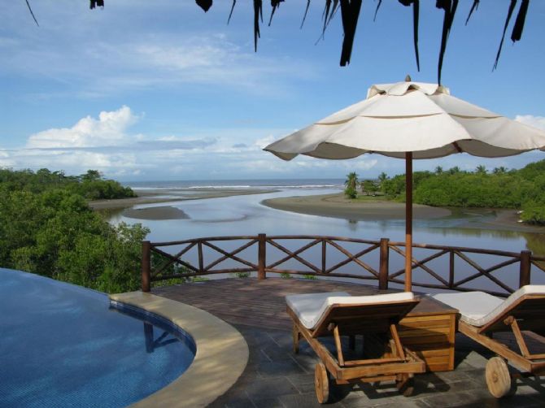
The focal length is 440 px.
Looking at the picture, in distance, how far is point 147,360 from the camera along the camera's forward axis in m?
4.58

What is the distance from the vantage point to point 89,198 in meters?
47.7

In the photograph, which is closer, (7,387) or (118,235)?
(7,387)

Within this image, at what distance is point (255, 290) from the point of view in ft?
21.5

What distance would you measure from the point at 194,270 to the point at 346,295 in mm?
3707

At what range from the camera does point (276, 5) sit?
1157 millimetres

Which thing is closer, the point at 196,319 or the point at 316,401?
the point at 316,401

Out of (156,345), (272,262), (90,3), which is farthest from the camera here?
(272,262)

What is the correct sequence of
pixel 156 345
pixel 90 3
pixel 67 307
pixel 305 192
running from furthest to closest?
1. pixel 305 192
2. pixel 67 307
3. pixel 156 345
4. pixel 90 3

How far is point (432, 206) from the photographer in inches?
1690

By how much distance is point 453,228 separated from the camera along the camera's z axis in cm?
2658

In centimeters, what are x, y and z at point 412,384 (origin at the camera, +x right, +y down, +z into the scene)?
(105, 136, 330)

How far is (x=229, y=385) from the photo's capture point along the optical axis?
138 inches

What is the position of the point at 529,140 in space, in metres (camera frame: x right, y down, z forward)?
(2.04, -0.51, 3.51)

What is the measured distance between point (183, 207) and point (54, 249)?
22.7 meters

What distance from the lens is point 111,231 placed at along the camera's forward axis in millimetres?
17312

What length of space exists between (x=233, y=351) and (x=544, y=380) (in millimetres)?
2616

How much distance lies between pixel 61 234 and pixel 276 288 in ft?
40.4

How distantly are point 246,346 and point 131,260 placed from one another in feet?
37.1

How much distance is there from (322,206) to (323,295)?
35.4m

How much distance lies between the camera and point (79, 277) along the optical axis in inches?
553

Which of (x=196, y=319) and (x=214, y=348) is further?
(x=196, y=319)

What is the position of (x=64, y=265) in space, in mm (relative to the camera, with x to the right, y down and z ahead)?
(-6859, 2027, 14555)
